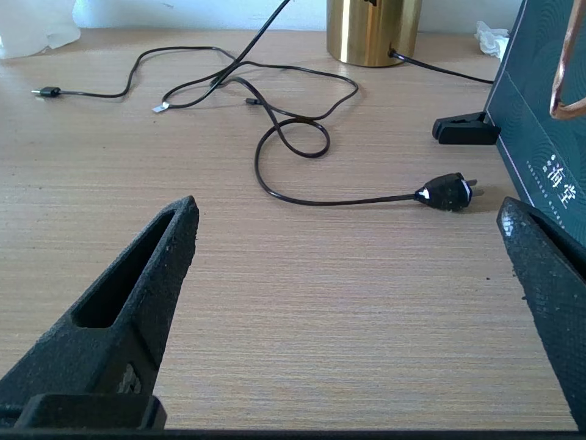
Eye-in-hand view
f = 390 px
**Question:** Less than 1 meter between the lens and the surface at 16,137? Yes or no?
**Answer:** yes

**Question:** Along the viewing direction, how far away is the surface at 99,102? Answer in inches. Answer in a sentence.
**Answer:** The estimated depth of the surface at 99,102 from the camera is 18.0 inches.

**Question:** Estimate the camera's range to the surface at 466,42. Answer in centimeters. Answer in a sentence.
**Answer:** From where the picture was taken, the surface at 466,42 is about 52.7 centimeters away.

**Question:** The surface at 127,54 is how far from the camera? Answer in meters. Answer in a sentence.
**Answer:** The range from the camera to the surface at 127,54 is 0.538 meters.

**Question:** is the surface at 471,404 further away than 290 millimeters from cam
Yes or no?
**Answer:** no

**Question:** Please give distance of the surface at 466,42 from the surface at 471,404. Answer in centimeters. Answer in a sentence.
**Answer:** The segment joining the surface at 466,42 and the surface at 471,404 has a length of 48.7 centimeters.

